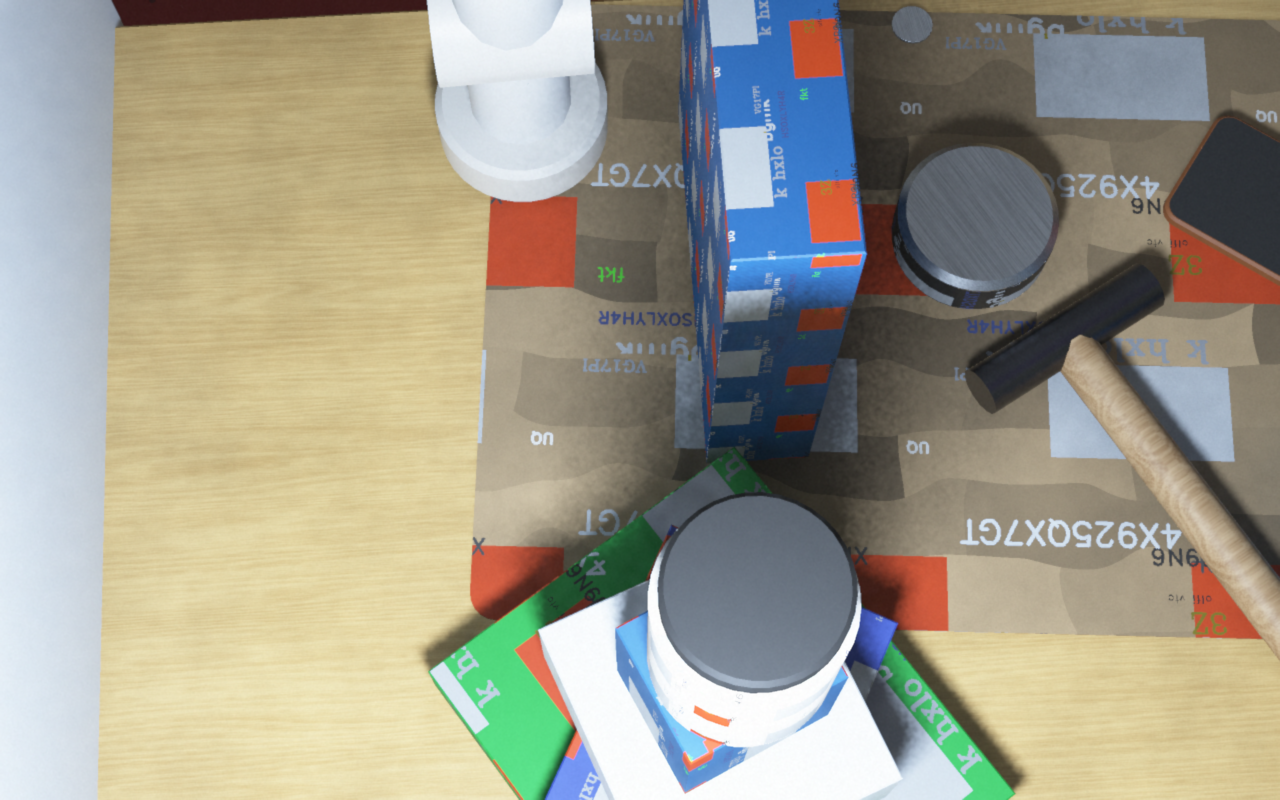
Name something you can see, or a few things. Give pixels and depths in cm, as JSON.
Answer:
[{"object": "box", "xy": [768, 215], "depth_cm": 78.9}, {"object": "jar", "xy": [750, 618], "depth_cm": 67.8}]

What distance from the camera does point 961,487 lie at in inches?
40.99

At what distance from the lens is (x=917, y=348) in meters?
1.066

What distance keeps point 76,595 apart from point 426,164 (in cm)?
30.1

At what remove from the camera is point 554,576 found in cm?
102.6

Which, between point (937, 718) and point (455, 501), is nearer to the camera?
point (937, 718)

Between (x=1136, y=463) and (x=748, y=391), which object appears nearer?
(x=748, y=391)

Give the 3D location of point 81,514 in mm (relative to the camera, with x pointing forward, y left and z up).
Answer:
(992, 276, -57)

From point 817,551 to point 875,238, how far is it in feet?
1.407

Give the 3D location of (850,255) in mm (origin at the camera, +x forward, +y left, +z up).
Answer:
(786, -82, 57)

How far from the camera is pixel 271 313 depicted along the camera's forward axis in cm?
107.2

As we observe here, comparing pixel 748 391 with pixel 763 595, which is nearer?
pixel 763 595

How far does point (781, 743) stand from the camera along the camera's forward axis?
87.2cm

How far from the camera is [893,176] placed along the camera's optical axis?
1097 mm

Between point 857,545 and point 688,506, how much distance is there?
9.6cm

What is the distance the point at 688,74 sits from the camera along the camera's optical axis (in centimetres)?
99.0

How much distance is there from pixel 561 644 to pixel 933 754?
0.654ft

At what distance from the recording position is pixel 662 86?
111.4 centimetres
